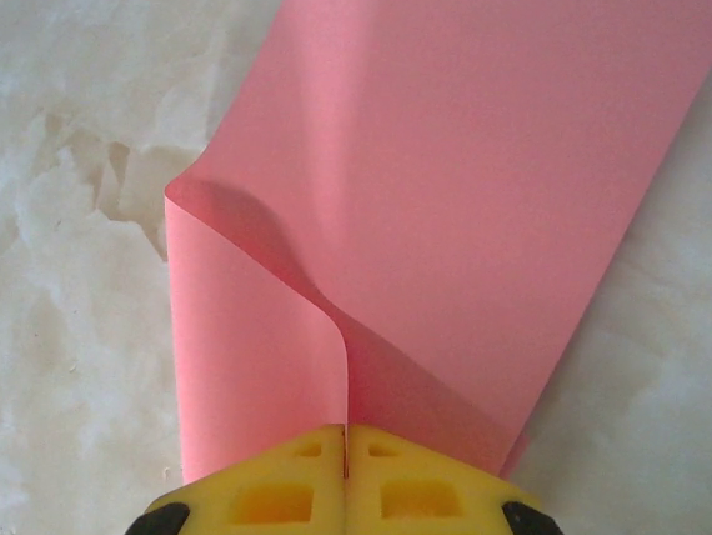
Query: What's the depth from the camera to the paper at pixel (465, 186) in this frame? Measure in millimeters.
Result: About 96 mm from the camera.
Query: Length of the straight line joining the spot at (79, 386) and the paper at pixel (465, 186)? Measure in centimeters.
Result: Around 11.1 cm.
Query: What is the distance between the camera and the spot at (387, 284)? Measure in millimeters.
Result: 98 mm from the camera.
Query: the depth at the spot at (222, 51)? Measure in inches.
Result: It's about 5.3 in away.
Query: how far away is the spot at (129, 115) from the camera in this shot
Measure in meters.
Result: Depth: 0.144 m.
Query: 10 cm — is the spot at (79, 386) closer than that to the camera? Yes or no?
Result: no
